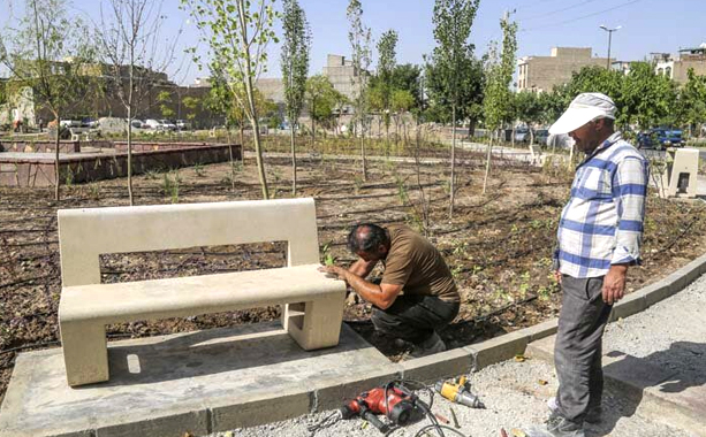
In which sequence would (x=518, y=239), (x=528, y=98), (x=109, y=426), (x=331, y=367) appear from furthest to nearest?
(x=528, y=98)
(x=518, y=239)
(x=331, y=367)
(x=109, y=426)

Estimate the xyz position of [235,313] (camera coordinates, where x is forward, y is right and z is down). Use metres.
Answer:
(4.90, -0.96, 0.78)

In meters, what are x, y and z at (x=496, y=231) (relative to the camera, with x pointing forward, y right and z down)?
(8.38, 2.00, 0.18)

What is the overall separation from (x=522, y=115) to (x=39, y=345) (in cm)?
5031

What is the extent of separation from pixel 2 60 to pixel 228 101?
271 inches

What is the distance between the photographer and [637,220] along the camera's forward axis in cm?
285

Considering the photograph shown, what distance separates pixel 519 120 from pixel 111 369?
5494cm

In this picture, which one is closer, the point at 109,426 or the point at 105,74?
the point at 109,426

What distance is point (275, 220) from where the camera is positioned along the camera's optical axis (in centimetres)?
428

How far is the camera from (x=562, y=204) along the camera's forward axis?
1106cm

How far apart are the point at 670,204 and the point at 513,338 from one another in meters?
8.57

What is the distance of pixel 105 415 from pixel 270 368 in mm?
1073

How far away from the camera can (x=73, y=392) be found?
3402 millimetres

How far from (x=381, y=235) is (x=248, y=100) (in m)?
3.18

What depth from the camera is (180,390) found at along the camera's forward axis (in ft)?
11.5

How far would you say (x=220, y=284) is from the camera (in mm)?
3831

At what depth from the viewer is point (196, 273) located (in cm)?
583

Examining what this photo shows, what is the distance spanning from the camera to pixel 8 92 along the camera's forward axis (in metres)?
14.8

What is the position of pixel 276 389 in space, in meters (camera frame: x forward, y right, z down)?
(3.48, -0.44, 1.00)

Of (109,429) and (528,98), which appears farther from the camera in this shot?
(528,98)

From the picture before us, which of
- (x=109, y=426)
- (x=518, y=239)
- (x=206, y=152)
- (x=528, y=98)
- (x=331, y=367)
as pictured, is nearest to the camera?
(x=109, y=426)

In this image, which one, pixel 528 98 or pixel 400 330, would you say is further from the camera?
pixel 528 98

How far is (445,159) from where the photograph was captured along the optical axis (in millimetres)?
21503
